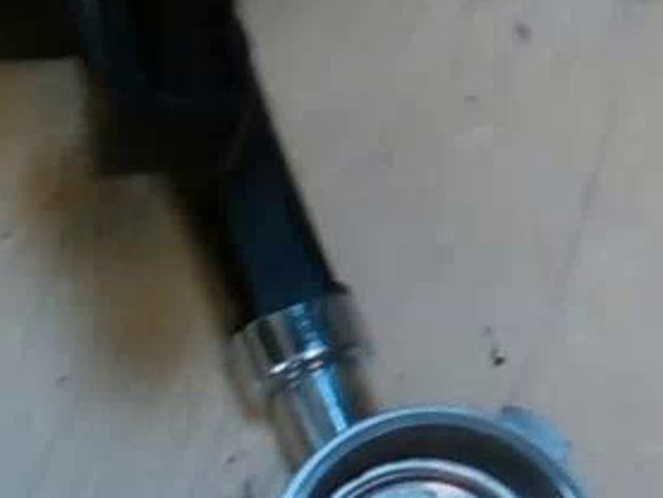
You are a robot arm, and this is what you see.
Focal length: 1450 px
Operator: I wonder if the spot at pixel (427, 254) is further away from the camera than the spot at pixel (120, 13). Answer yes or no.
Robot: Yes.
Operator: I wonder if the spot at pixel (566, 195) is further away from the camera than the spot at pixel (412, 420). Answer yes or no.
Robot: Yes.
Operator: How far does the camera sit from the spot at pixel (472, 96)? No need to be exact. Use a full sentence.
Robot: The distance between the lens and the spot at pixel (472, 96) is 317 mm.
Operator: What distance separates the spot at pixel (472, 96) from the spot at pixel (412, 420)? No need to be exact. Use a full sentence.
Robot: distance from the spot at pixel (472, 96) to the spot at pixel (412, 420) is roughly 92 mm
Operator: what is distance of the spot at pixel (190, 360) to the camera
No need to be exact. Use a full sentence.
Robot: The z-distance from the camera to the spot at pixel (190, 360) is 290 mm.
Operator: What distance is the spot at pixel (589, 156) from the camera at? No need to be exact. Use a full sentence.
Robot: Along the camera's viewing axis, the spot at pixel (589, 156) is 312 mm out.
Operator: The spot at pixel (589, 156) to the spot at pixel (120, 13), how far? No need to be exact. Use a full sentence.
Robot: In the real scene, the spot at pixel (589, 156) and the spot at pixel (120, 13) are separated by 126 mm, point to point.
